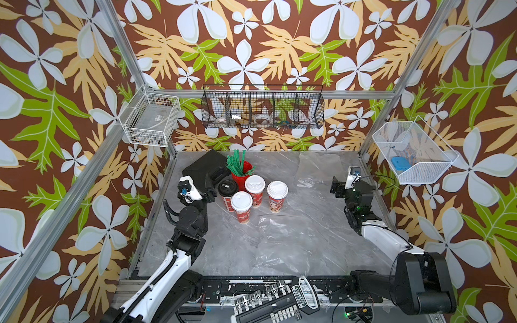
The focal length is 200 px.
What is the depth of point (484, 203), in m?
0.573
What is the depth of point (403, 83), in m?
0.897
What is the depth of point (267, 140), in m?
1.201
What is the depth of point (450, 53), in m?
0.696
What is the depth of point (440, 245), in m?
0.720
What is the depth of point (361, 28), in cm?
75.9
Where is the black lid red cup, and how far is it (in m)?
(227, 188), 0.849 m
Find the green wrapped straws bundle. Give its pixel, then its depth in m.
(236, 165), 0.970 m
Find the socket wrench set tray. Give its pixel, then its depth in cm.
(279, 302), 72.7 cm
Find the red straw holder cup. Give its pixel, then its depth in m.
(247, 165), 0.988 m
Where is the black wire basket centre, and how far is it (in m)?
(278, 105), 0.977 m
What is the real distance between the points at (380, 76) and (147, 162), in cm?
118.5
